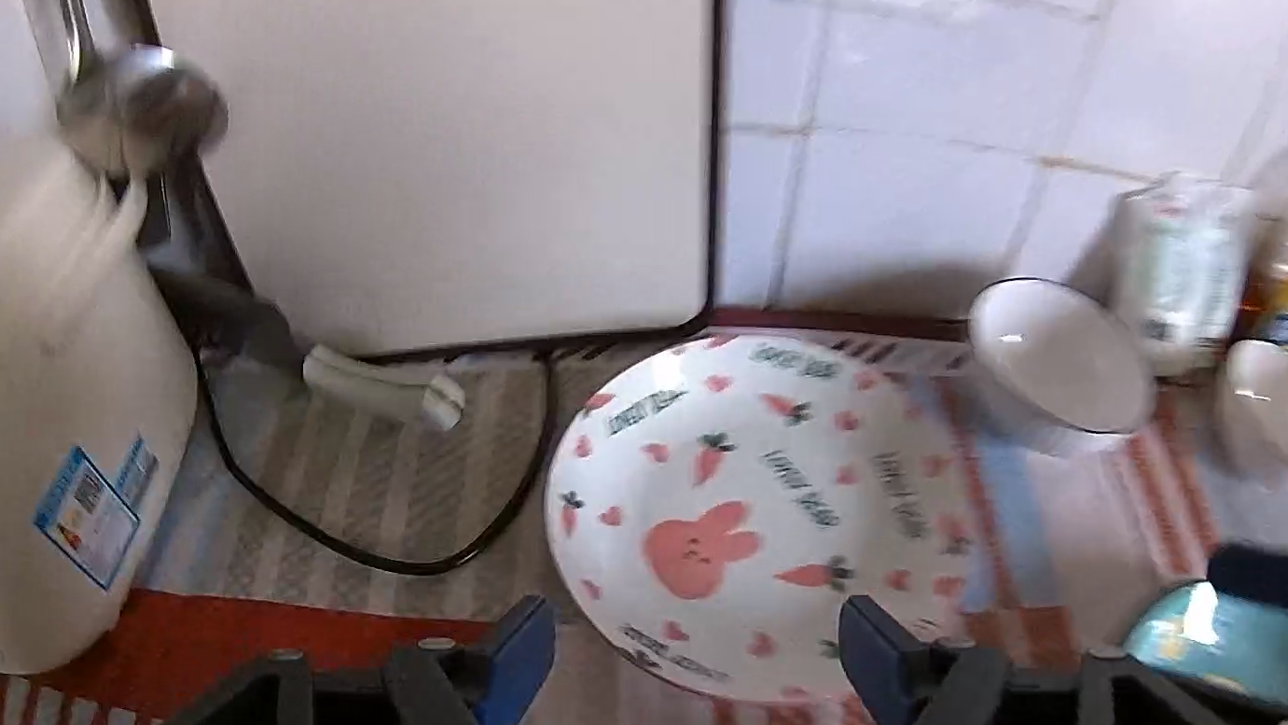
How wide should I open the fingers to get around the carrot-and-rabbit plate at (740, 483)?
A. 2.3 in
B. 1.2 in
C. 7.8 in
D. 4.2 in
C. 7.8 in
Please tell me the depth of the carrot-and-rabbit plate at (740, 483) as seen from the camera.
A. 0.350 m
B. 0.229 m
A. 0.350 m
